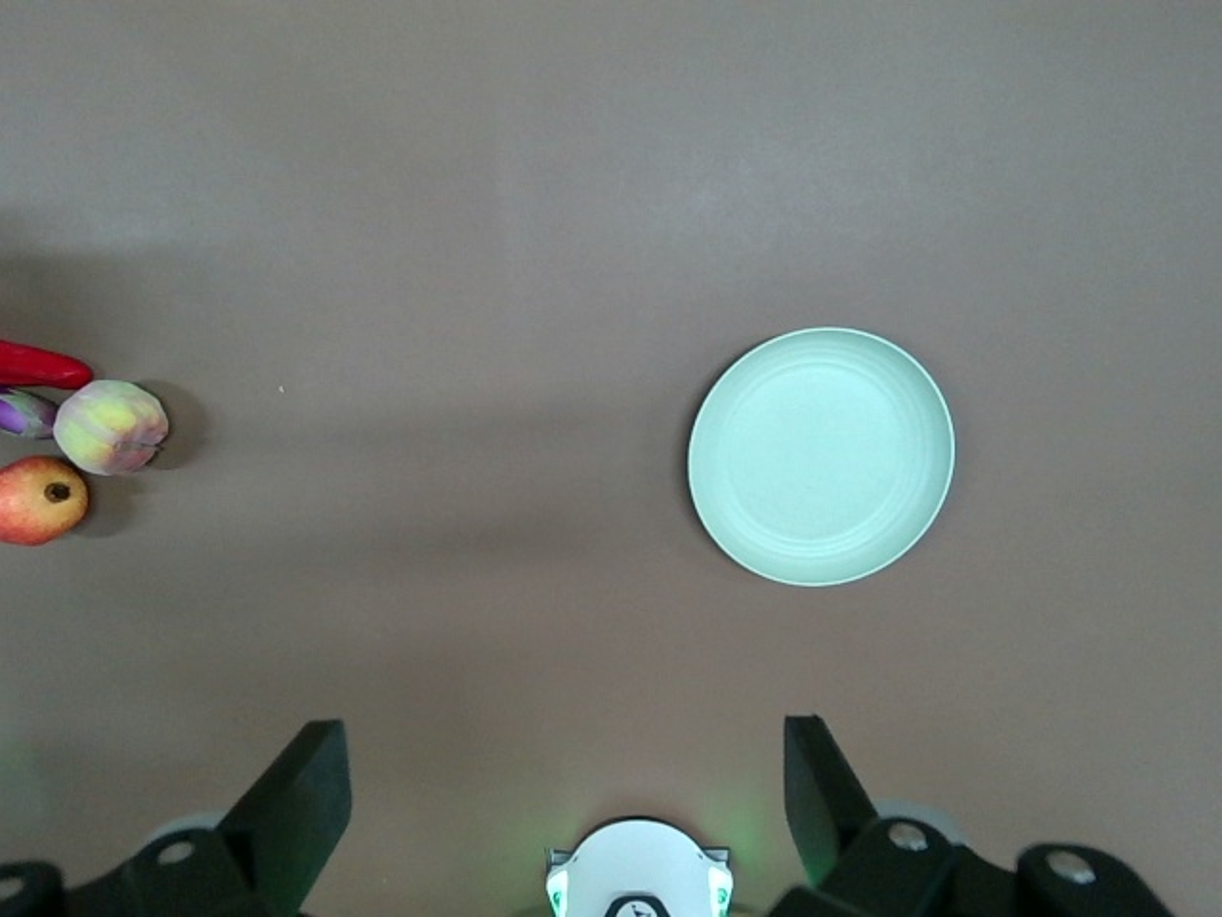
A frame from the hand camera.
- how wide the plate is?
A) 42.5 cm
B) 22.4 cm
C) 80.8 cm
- B
